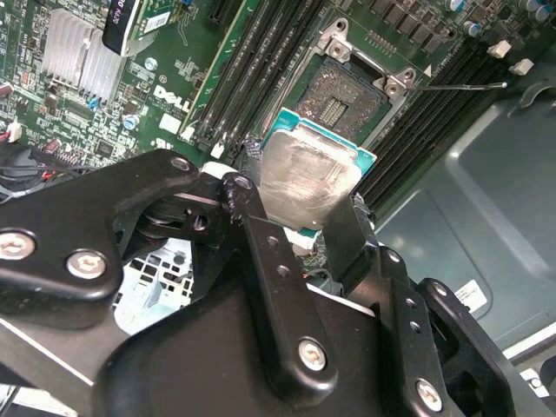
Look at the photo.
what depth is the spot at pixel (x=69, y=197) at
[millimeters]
Somewhere near 72 mm.

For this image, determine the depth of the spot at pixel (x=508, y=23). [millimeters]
Depth: 208 mm.

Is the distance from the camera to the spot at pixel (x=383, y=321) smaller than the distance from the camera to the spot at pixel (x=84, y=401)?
No

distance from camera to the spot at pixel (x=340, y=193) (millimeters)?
Depth: 148 mm.

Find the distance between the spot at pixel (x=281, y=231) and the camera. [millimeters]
I'd say 93 mm.

